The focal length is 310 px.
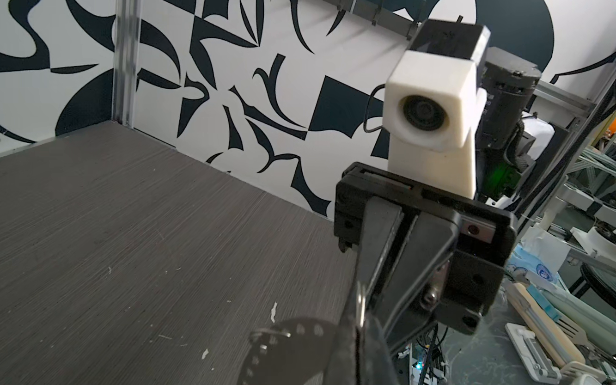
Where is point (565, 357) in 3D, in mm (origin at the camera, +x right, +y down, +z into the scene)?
(492, 294, 549)

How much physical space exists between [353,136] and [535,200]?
0.434 meters

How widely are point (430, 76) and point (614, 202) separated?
31.72 inches

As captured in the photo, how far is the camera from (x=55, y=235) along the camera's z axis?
549mm

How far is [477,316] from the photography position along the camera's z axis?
16.1cm

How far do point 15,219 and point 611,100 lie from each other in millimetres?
1039

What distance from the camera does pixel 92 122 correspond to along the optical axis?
2.746ft

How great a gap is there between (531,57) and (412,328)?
64.3cm

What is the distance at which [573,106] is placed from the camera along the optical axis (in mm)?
541

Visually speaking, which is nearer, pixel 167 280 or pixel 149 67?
pixel 167 280

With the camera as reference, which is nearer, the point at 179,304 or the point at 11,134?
the point at 179,304

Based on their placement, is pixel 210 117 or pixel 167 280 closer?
pixel 167 280

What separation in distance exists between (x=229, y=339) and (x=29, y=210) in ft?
1.247

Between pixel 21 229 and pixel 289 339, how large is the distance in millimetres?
586

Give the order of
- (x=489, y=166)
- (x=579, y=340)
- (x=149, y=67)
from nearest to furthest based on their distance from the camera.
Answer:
(x=489, y=166) < (x=579, y=340) < (x=149, y=67)

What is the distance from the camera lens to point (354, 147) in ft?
2.436

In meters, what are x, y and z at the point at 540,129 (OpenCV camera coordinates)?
(0.289, -0.072, 0.338)

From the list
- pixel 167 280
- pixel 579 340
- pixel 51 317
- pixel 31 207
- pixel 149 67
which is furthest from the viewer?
pixel 149 67

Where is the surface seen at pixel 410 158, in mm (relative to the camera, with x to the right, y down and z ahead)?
(57, -18, 162)

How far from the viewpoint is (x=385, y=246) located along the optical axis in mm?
143

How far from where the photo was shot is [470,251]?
16.0 cm

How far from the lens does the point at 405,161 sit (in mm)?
166

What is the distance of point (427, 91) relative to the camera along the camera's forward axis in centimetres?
10.5
